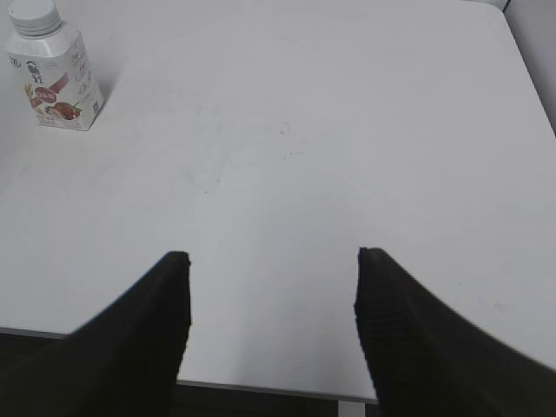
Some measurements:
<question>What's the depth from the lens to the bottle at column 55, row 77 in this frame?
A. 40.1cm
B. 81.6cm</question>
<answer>A. 40.1cm</answer>
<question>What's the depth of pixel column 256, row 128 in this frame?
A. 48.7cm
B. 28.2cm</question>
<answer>A. 48.7cm</answer>
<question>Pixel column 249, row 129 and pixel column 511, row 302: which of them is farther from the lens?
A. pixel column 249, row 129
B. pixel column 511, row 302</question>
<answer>A. pixel column 249, row 129</answer>
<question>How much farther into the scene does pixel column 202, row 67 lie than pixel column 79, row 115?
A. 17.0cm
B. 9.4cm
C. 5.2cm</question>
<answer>B. 9.4cm</answer>
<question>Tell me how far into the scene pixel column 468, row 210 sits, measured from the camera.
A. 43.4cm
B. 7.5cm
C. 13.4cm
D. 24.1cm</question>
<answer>A. 43.4cm</answer>
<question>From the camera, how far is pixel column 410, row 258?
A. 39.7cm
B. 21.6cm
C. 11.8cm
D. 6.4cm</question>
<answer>A. 39.7cm</answer>
